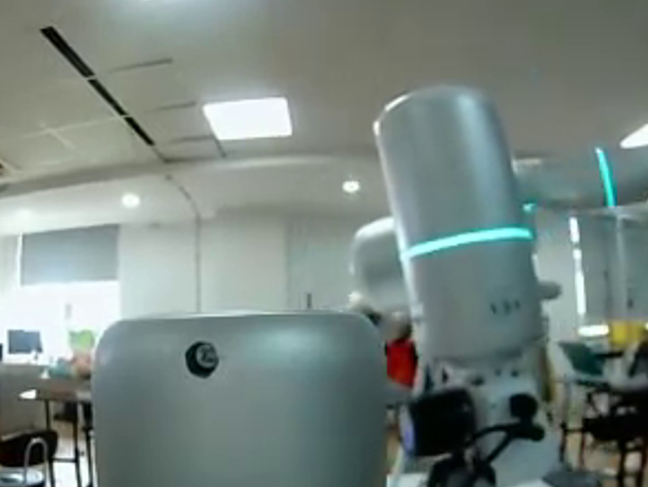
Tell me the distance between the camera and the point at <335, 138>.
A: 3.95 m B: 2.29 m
A

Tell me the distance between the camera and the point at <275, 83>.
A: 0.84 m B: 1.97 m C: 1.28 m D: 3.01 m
D

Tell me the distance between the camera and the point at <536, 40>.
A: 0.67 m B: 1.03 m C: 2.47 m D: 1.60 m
C

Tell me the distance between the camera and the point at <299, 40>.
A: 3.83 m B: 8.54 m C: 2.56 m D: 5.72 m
C

